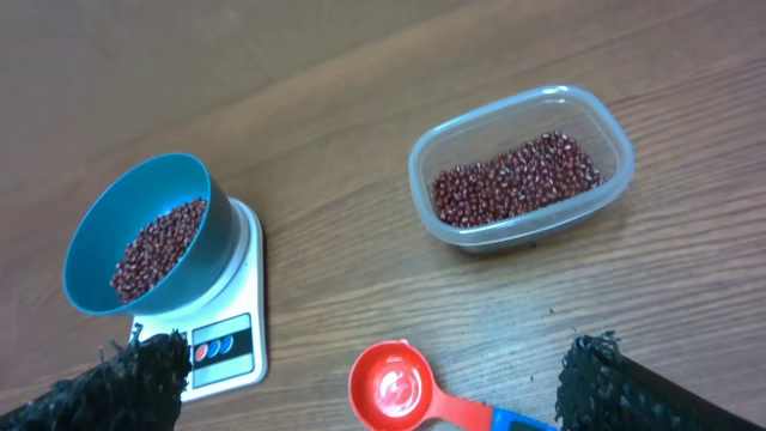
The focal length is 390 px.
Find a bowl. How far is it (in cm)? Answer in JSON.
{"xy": [563, 108], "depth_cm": 32.6}
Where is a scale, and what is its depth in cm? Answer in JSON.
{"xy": [219, 322], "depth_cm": 37.7}
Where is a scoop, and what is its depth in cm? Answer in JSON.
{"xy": [397, 399], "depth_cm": 30.0}
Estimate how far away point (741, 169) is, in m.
0.31
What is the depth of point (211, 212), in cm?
34.3
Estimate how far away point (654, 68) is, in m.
0.39
